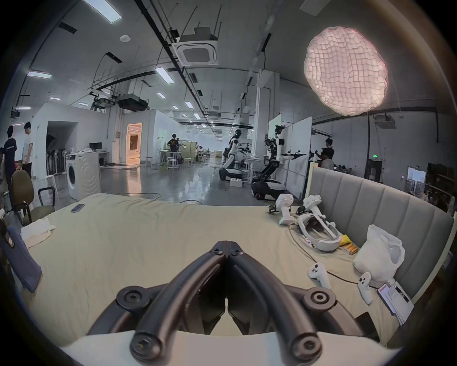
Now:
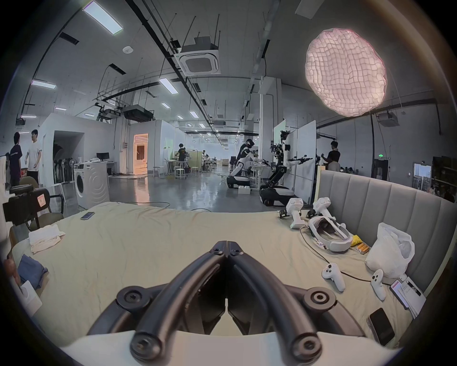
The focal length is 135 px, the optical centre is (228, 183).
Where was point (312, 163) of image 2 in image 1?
[305, 159]
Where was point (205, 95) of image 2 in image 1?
[201, 86]
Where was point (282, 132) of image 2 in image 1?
[277, 126]
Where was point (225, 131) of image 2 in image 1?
[220, 122]
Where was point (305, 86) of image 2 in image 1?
[303, 81]
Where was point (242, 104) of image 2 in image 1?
[238, 96]
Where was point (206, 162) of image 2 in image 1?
[199, 153]
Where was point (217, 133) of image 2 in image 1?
[212, 124]
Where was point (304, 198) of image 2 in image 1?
[295, 193]
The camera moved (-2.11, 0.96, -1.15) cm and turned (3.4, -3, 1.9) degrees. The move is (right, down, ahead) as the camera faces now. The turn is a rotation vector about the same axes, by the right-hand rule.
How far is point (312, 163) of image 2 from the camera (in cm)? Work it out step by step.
In image 1: (305, 159)
Lens distortion: too large to triangulate
Depth ≈ 237.5 cm
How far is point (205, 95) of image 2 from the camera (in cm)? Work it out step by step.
In image 1: (201, 86)
Lens distortion: too large to triangulate
Depth ≈ 623.7 cm
